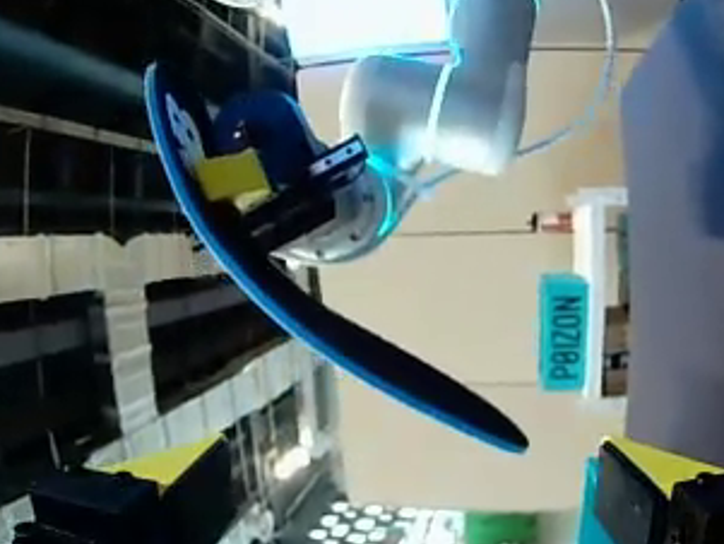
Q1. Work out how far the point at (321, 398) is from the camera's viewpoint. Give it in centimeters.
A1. 740.7

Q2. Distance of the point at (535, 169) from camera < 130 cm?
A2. no

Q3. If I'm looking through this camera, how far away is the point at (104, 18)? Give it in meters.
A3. 4.283

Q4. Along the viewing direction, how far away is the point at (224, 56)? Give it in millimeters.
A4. 6017

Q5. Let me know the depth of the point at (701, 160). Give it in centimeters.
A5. 53.1

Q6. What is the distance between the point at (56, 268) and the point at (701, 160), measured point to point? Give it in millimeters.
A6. 4845

